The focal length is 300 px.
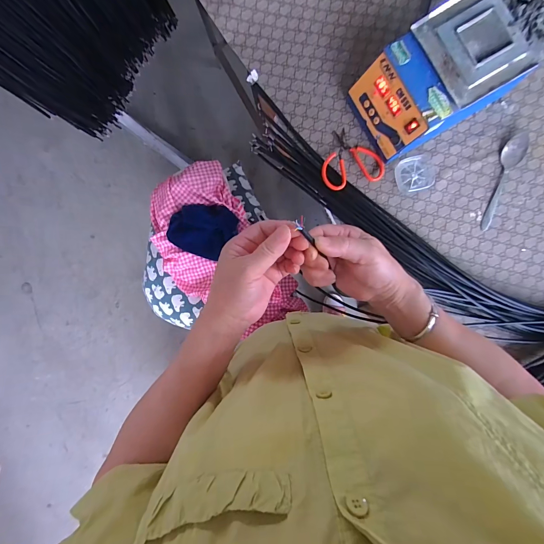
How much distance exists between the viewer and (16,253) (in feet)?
4.06

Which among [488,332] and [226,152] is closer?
[488,332]

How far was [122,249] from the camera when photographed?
4.019 feet

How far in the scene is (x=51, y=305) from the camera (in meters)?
1.20

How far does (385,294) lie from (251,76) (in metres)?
0.45

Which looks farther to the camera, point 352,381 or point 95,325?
point 95,325

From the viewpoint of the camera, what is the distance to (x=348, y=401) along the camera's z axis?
0.23m

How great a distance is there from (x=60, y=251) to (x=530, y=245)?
58.24 inches

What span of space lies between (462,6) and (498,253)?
1.165 feet

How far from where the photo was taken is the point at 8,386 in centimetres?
118.7

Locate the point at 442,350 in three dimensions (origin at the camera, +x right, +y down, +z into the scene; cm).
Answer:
(18.0, 8.4, 31.9)

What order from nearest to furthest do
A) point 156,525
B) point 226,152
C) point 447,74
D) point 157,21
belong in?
point 156,525, point 447,74, point 157,21, point 226,152

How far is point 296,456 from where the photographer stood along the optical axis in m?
0.19

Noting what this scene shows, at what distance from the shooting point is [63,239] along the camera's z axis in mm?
1213

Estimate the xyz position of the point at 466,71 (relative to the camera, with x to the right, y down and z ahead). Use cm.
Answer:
(26.2, -27.0, 41.8)

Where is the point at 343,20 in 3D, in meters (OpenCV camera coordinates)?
(0.119, -0.423, 0.519)

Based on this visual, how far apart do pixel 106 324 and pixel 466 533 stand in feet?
4.34

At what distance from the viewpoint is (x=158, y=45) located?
1104 mm

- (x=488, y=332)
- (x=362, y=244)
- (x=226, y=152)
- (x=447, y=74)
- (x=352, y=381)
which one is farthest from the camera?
(x=226, y=152)

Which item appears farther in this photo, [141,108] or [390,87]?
[141,108]

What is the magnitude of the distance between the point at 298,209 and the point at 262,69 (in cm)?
62.8

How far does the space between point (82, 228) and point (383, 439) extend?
135.8 cm

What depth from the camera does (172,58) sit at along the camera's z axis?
44.18 inches
